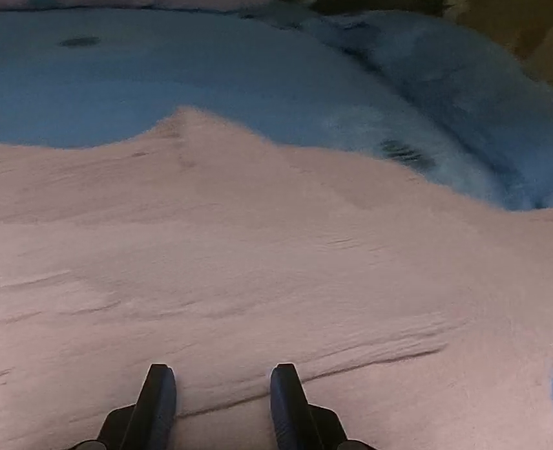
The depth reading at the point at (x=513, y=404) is 16 cm.
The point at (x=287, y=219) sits 21 cm from the camera.
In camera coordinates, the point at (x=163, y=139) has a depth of 23 cm.
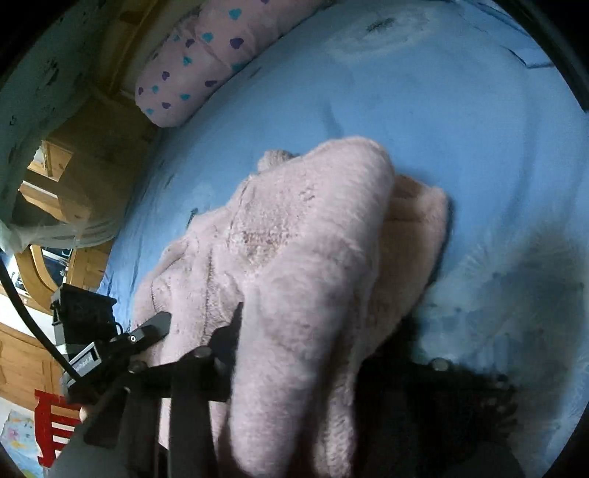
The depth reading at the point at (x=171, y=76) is 54 cm.
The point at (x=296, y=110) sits 21 cm from the camera.
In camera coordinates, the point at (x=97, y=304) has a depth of 20 cm.
